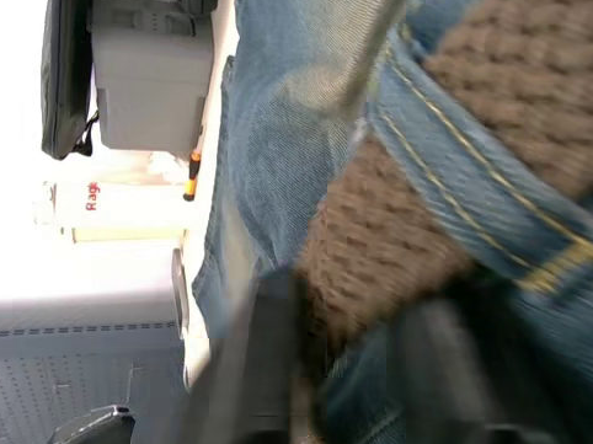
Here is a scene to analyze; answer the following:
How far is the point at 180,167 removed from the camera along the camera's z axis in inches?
27.43

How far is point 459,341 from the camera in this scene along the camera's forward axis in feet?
0.208

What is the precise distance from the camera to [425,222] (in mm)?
68

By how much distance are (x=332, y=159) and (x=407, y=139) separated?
0.053 meters

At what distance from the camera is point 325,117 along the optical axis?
12.6 centimetres

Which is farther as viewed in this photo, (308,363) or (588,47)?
(308,363)

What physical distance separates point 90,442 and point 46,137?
1.393ft

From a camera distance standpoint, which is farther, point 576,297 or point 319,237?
point 319,237

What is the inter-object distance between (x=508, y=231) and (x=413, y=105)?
0.023 meters

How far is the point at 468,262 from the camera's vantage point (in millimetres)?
66

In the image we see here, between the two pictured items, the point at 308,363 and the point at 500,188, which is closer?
the point at 500,188

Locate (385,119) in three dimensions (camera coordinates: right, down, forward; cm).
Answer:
(1.4, -1.6, 7.4)

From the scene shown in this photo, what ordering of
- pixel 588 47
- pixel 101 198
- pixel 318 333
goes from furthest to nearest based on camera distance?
pixel 101 198
pixel 318 333
pixel 588 47

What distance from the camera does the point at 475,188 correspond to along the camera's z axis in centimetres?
6.2

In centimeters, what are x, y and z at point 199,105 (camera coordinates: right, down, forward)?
(-10.8, -13.1, 55.5)

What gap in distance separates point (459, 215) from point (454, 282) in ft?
0.033

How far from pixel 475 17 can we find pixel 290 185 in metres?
0.077

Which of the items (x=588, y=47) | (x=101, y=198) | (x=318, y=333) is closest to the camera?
(x=588, y=47)

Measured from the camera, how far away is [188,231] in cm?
75.4

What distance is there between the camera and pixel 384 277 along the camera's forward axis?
7.2cm

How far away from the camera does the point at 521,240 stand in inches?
2.37

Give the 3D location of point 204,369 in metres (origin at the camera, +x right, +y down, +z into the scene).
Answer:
(-0.013, 0.022, 0.071)
